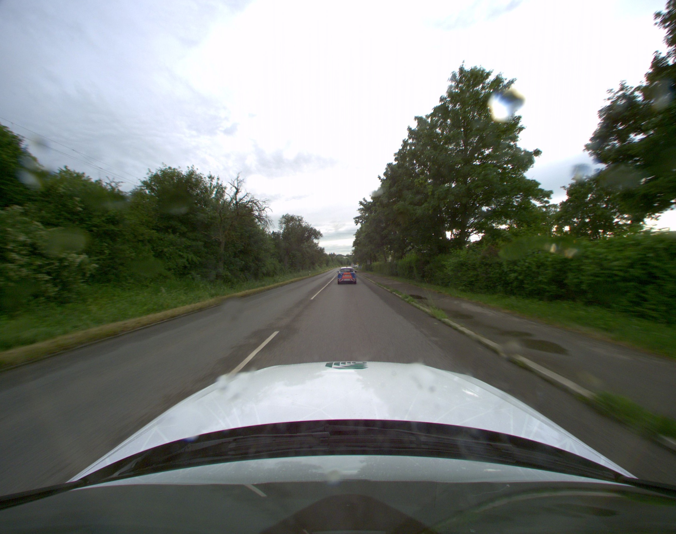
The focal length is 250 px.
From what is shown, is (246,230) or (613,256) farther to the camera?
(246,230)

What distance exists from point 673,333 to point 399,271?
84.8 ft

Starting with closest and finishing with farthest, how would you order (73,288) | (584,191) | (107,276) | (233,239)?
1. (73,288)
2. (107,276)
3. (233,239)
4. (584,191)

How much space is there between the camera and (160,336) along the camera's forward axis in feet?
20.6

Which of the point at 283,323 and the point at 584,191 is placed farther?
the point at 584,191

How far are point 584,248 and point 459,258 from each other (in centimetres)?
616

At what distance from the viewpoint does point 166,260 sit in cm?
1642

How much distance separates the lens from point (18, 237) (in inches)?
314

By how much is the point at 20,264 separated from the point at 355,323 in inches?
460

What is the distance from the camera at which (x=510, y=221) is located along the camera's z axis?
55.2ft

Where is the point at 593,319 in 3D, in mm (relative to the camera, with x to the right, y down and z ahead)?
(5419, 1160, 5465)

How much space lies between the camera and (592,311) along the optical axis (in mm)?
5785

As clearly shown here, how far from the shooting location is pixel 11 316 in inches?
303

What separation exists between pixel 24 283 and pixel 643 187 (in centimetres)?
2320

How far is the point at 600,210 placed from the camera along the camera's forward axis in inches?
951

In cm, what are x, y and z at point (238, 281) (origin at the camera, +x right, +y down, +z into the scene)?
(-930, 142, 2250)

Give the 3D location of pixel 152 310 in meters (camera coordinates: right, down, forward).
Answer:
(-7.83, 1.83, 10.43)

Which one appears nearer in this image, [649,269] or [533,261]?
[649,269]

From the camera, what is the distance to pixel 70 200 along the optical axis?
12.1 metres

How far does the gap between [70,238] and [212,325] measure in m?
7.78

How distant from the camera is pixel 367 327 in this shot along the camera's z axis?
636 cm

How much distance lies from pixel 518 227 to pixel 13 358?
24052 mm

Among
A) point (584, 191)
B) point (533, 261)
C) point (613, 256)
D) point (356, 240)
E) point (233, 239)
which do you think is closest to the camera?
point (613, 256)
